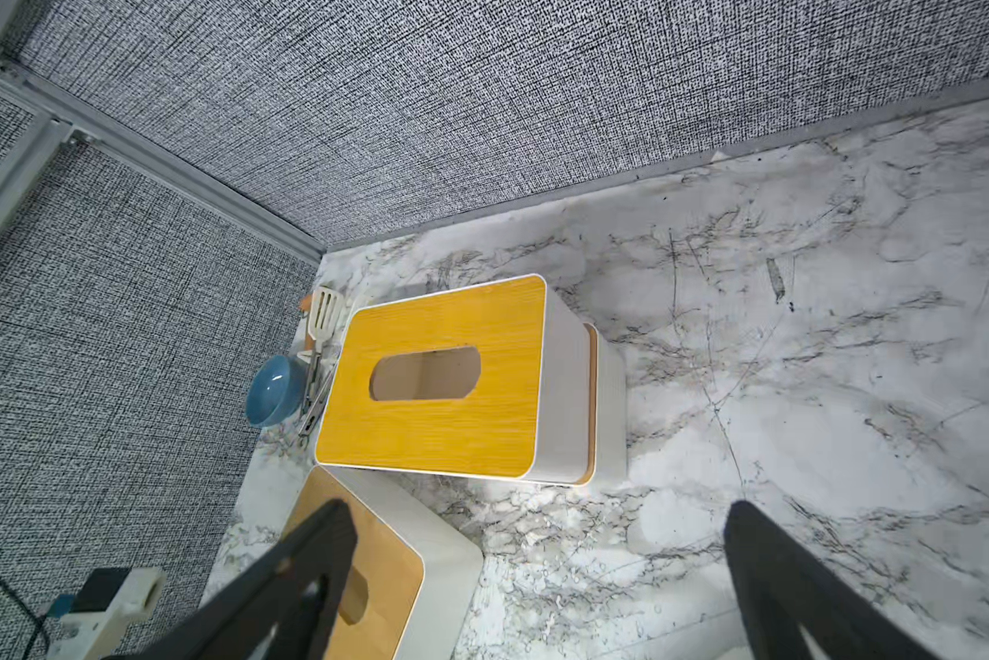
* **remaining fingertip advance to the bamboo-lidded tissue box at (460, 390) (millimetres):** 167
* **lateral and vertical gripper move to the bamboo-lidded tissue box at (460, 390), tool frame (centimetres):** 6 left / 9 down
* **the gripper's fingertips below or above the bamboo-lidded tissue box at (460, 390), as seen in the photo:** below
